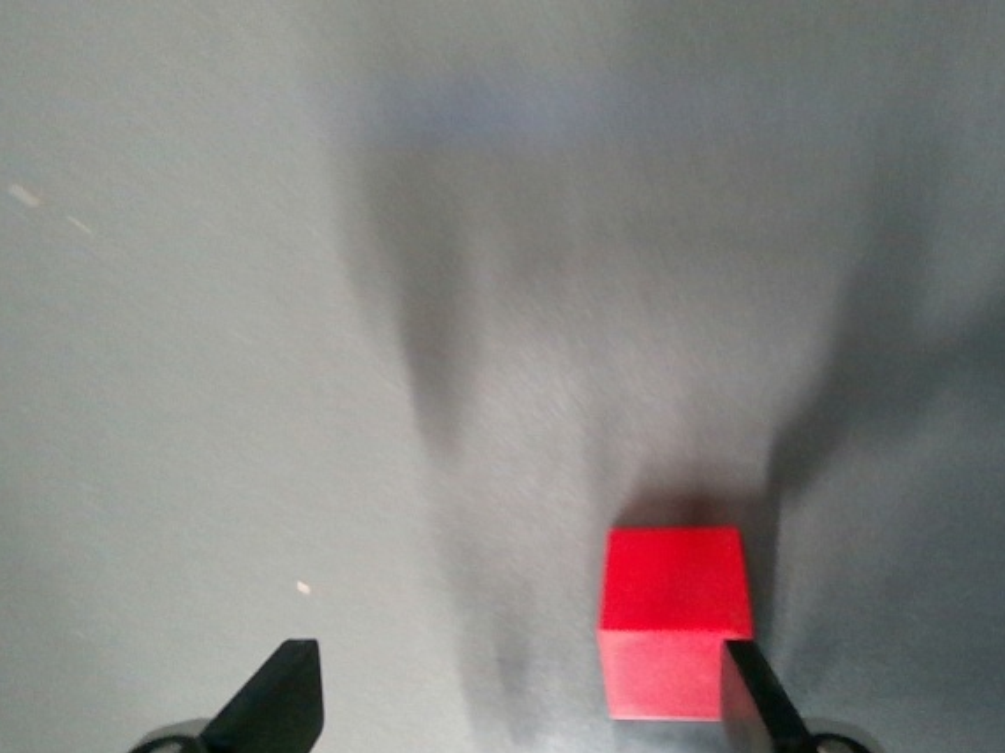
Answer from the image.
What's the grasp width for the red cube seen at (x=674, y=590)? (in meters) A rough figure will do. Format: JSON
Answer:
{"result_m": 0.03}
